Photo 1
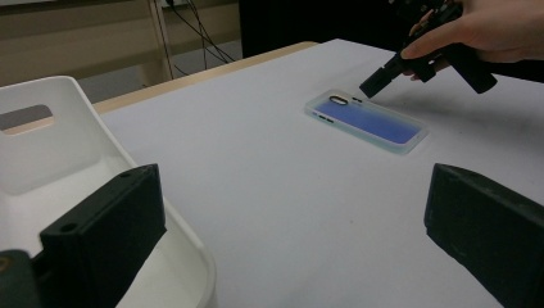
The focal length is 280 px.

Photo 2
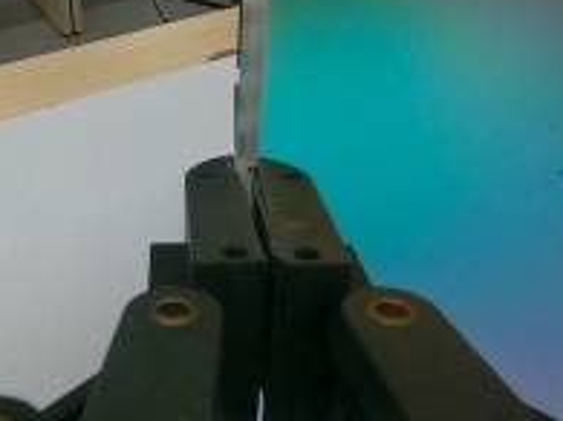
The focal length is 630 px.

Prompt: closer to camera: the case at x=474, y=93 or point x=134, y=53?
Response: It looks like the case at x=474, y=93 is nearer.

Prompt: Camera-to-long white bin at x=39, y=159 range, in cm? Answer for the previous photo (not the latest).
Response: Somewhere near 26.5 centimetres.

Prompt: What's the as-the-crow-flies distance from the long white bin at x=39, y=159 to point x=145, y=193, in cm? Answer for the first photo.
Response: My estimate is 26.5 centimetres.

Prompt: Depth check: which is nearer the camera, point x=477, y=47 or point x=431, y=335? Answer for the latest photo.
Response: Point x=431, y=335 is nearer the lens.

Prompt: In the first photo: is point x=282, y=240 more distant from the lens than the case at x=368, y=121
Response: No.

